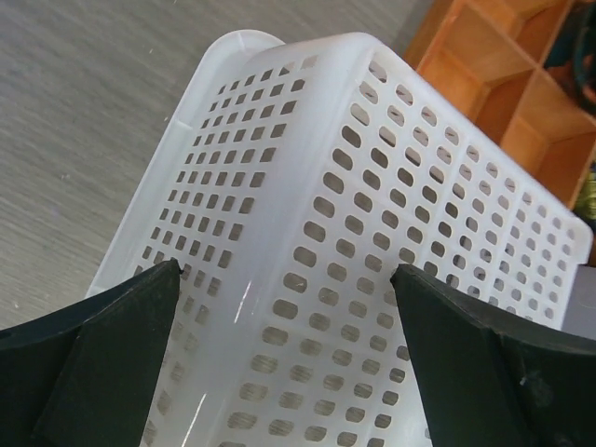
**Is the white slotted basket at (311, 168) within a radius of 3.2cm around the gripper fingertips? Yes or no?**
No

